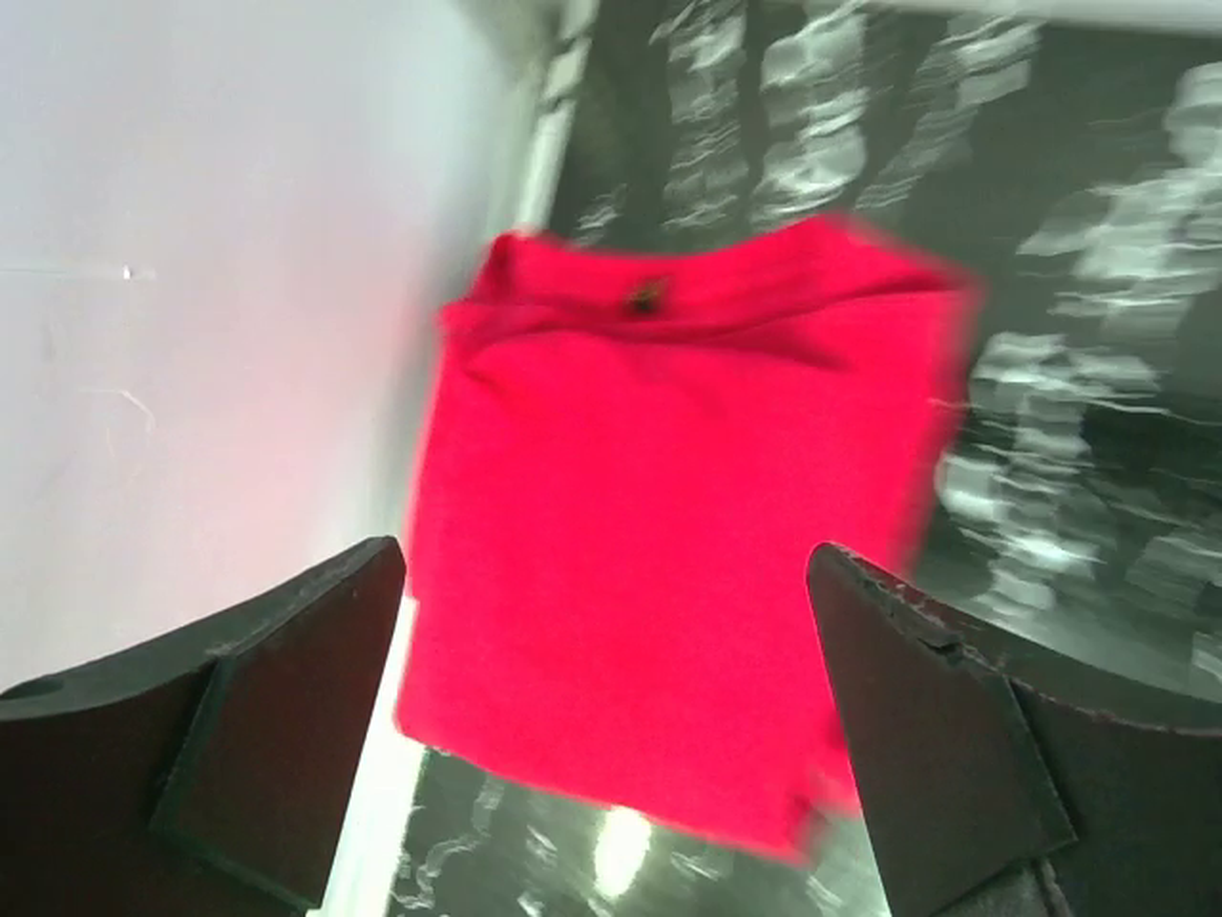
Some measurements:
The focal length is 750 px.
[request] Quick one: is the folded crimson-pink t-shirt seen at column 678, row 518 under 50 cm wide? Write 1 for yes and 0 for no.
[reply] 1
